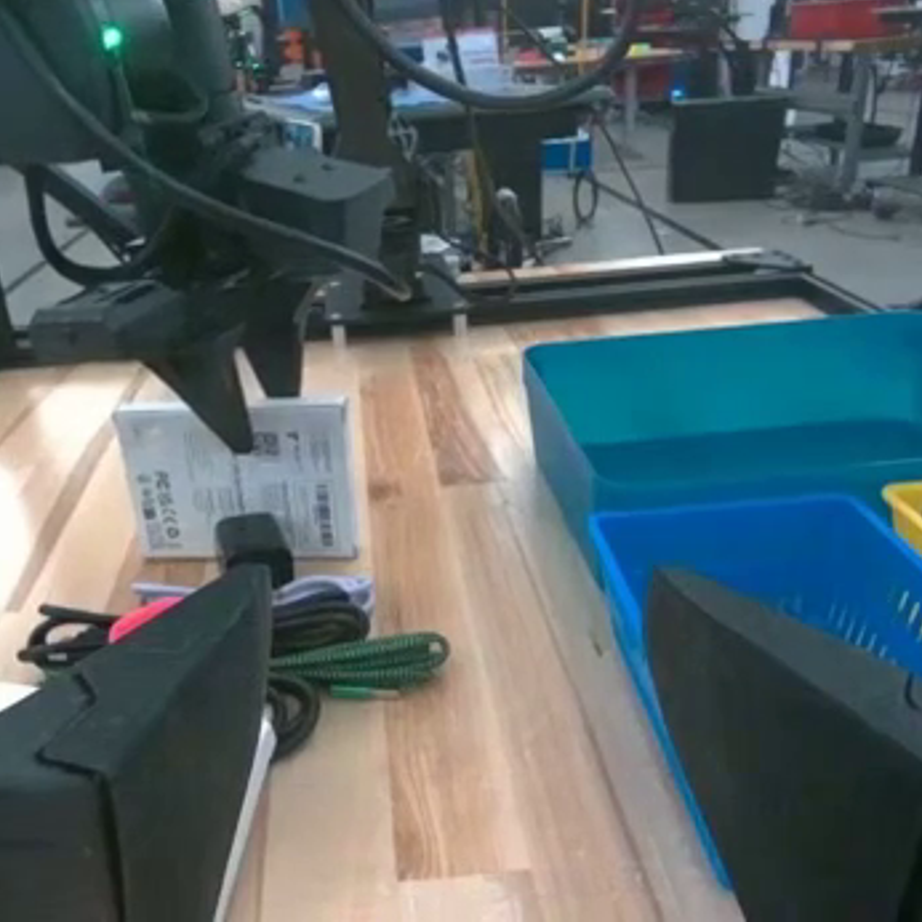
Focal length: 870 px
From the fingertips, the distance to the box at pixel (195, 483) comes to 35.2 centimetres.
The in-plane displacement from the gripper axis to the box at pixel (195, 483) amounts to 10.7 centimetres left and 11.7 centimetres down.
